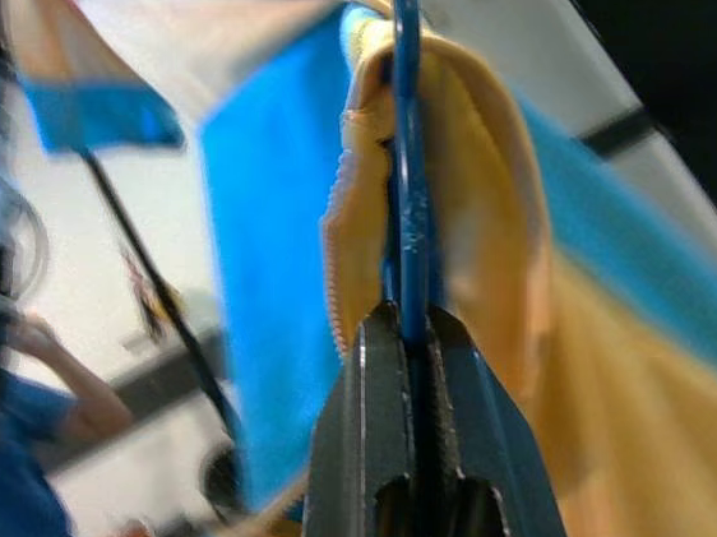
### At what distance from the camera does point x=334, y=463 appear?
about 7 centimeters

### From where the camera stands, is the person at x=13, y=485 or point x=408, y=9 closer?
point x=408, y=9

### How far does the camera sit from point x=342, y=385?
about 8 centimeters

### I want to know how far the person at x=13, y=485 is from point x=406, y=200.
about 116 centimeters

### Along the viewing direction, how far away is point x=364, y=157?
about 11 centimeters

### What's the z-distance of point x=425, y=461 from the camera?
about 8 centimeters

